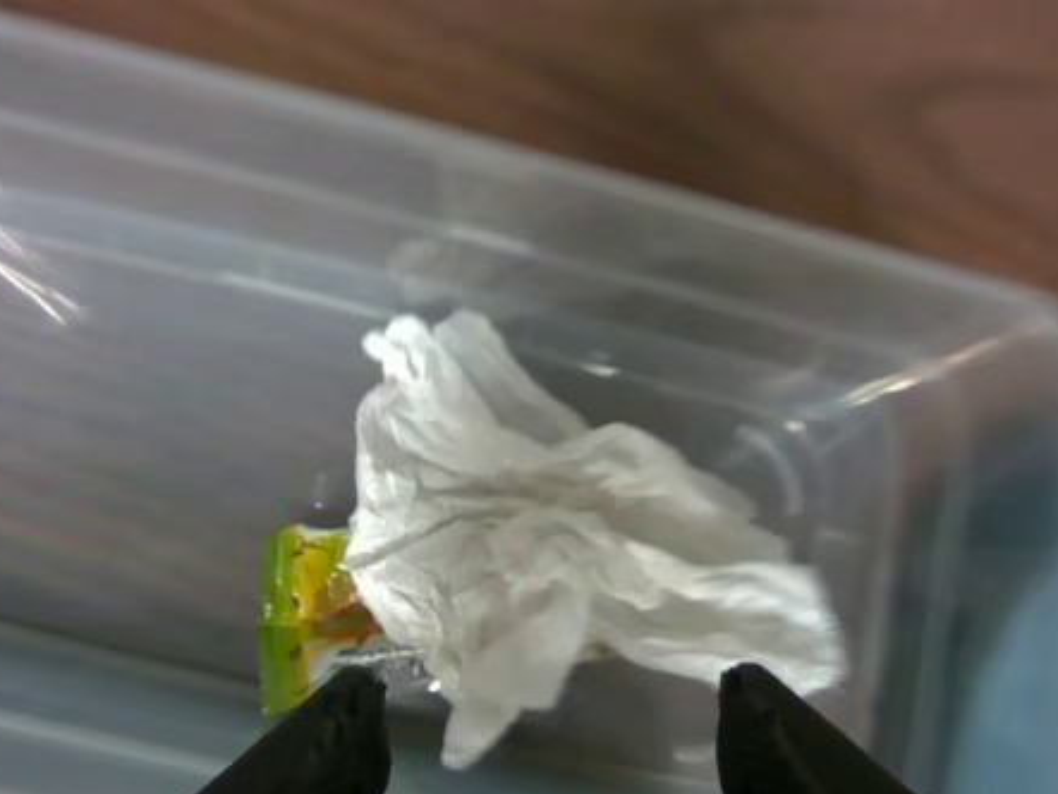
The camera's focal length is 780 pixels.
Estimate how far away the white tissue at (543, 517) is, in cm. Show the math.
Real size ≈ 9.7 cm
Endpoints: (345, 560), (719, 480)
Apparent size = √((719 − 345)² + (560 − 480)²) = 382 px
Depth = focal length × real size ÷ apparent size = 780 × 9.7 ÷ 382 = 19.8 cm
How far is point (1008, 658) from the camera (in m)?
0.23
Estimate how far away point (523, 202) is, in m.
0.22
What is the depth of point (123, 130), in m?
0.22
